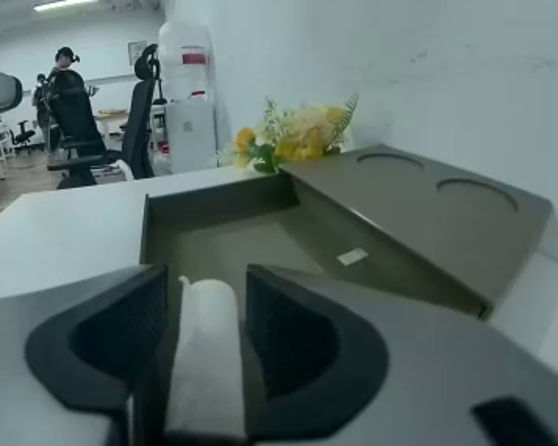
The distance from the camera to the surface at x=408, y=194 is 21.5 cm.
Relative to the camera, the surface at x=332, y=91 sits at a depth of 38.7 cm.
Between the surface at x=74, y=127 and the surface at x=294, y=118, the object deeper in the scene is the surface at x=74, y=127.
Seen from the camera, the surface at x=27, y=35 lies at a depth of 174.4 cm.
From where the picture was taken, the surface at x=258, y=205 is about 28.4 cm away.
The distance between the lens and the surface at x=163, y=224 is 24.6 cm.
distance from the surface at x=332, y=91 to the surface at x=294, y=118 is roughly 14.5 cm
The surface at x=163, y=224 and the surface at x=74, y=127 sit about 133.8 cm from each other.
